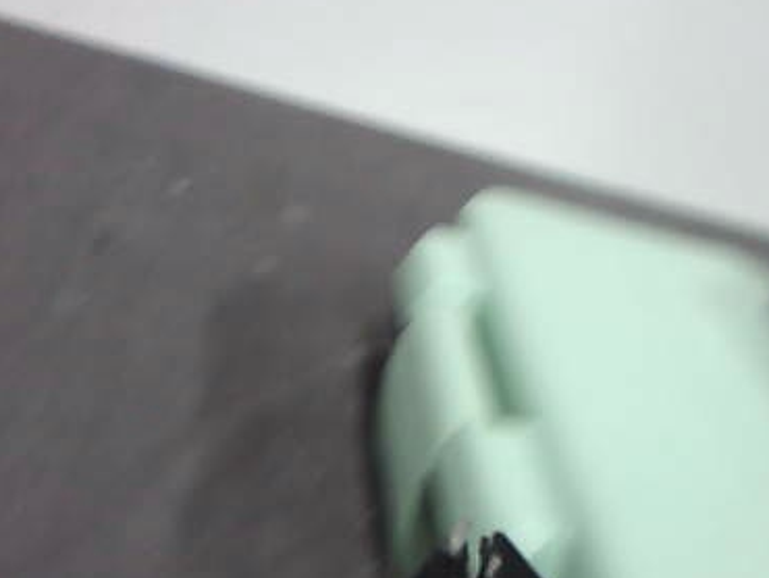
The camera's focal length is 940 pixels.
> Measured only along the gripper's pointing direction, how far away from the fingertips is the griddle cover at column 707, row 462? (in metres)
0.154
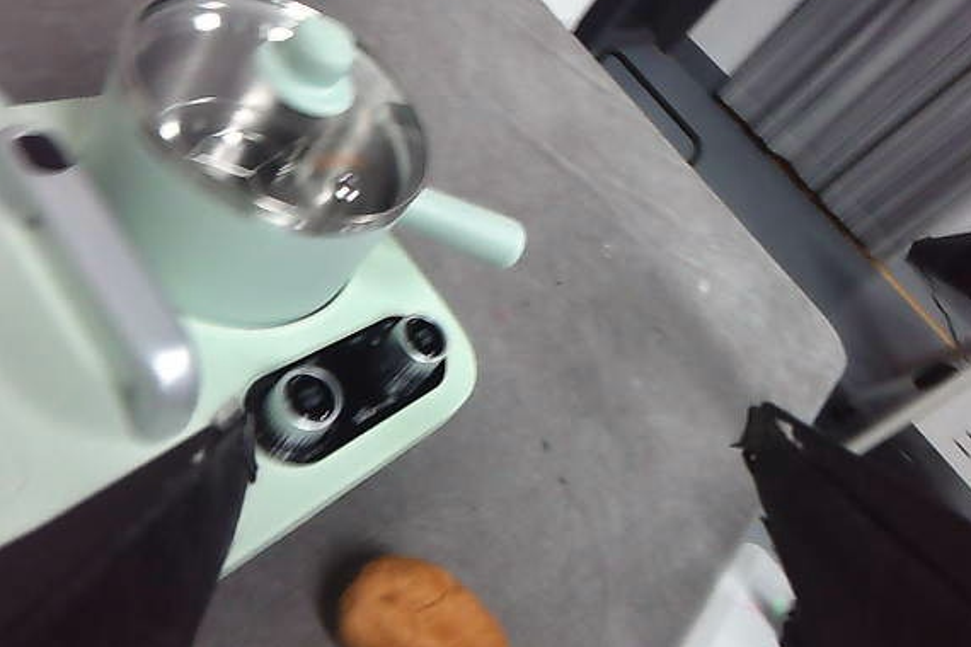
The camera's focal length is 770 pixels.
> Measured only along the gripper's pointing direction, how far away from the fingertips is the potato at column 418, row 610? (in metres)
0.198
